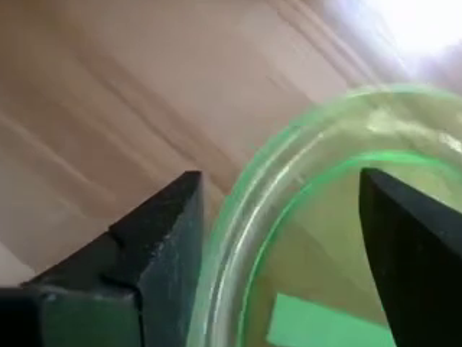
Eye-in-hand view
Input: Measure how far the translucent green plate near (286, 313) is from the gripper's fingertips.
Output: 0.043 meters.
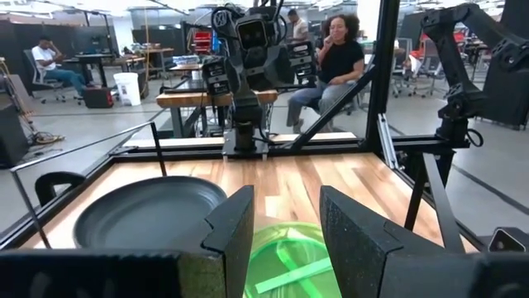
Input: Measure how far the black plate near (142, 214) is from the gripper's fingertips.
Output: 0.391 meters.
